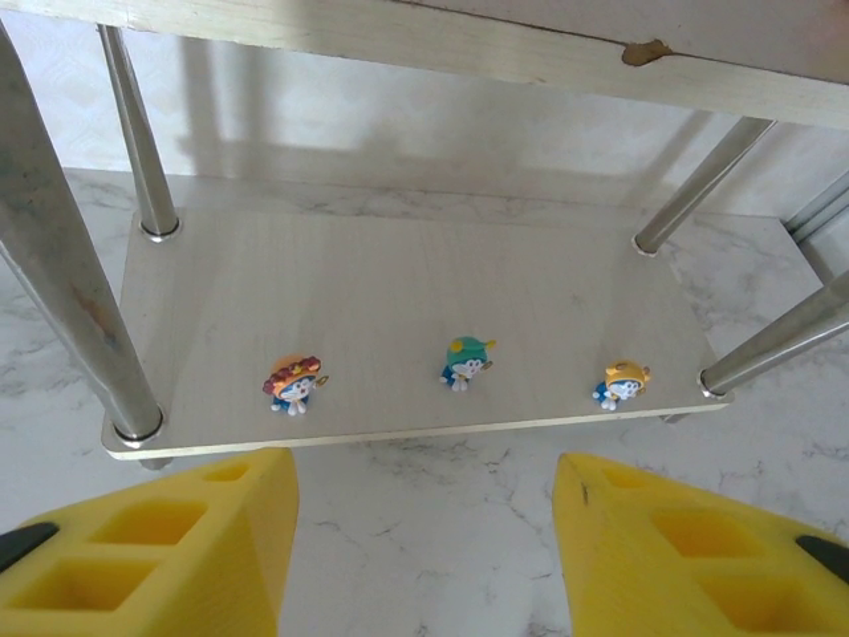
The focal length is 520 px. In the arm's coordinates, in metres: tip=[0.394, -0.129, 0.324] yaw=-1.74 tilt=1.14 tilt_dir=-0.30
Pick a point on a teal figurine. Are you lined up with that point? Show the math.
Teal figurine: at (467, 352)
Going straight down, the gripper lands at: (298, 618)
Offset right in the image ≈ 0.086 m
Offset up in the image ≈ 0.158 m
Image right, in the arm's axes = (cos(yaw), sin(yaw)) = (cos(-1.74), sin(-1.74)) = (-0.168, -0.986)
Image up, in the arm's axes = (-sin(yaw), cos(yaw)) = (0.986, -0.168)
Move = offset right · image right + offset up · image up = 0.086 · (-0.168, -0.986) + 0.158 · (0.986, -0.168) = (0.141, -0.111) m
Goal = tip + move = (0.394, -0.129) + (0.141, -0.111) = (0.535, -0.240) m
Length of the move = √(0.141² + (-0.111)²) = 0.179 m
Lined up (within 0.02 m)? 0.179 ≥ 0.02, so no
